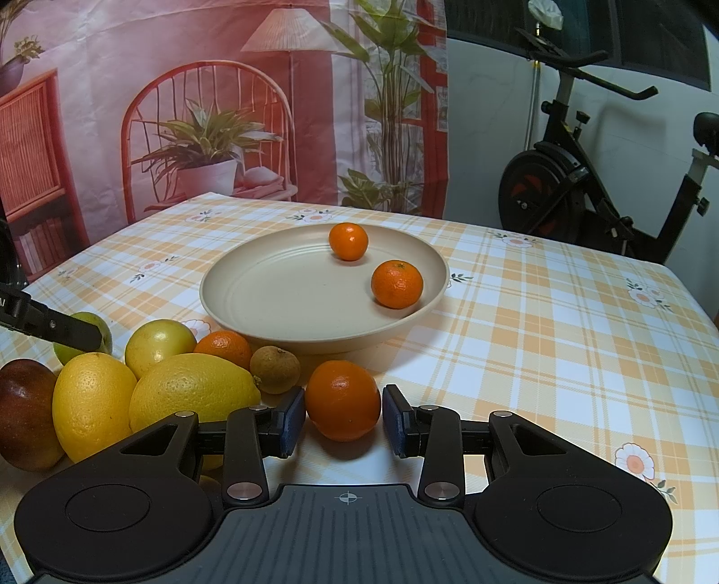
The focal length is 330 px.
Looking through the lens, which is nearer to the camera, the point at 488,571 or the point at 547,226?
the point at 488,571

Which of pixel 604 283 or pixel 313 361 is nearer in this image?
pixel 313 361

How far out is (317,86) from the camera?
0.67 m

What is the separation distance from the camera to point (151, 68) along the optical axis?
1.560ft

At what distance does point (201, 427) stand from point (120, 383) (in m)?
0.08

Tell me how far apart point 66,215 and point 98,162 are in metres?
0.14

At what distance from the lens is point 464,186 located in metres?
1.38

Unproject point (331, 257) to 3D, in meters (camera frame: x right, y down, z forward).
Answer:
(-0.012, -0.054, 0.322)

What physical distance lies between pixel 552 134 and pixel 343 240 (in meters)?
1.15

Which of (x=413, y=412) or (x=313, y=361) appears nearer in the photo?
(x=413, y=412)

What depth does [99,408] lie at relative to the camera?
0.388ft

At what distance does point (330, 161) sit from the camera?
80.0cm

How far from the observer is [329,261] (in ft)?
1.04

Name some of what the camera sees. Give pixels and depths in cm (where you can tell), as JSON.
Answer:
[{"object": "brown kiwi-like fruit", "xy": [275, 371], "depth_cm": 17.4}, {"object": "tablecloth", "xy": [539, 351], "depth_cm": 20.1}, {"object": "large lemon", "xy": [193, 391], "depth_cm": 12.4}, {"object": "beige plate", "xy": [252, 310], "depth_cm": 25.4}, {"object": "small mandarin", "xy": [224, 348]}, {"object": "pale yellow fruit", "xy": [155, 344], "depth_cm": 16.4}]

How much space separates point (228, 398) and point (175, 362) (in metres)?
0.03

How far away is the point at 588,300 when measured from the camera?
24.8 centimetres

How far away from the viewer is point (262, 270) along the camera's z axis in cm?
30.5

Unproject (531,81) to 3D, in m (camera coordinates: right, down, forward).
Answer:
(0.880, -1.091, 1.105)
